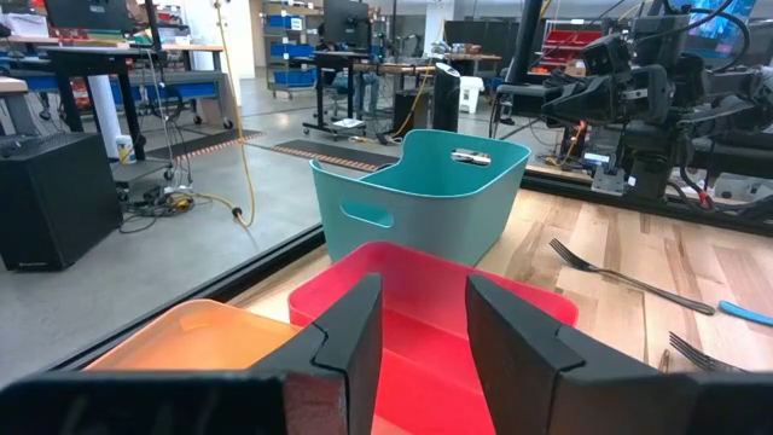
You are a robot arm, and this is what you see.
Horizontal side of the orange bin at 208,336 where the fingertips appear: right
direction to move the fork at 577,264 to reach the orange bin at 208,336, left or right: left
toward the fork at 577,264, the camera-relative depth direction for the orange bin at 208,336: farther
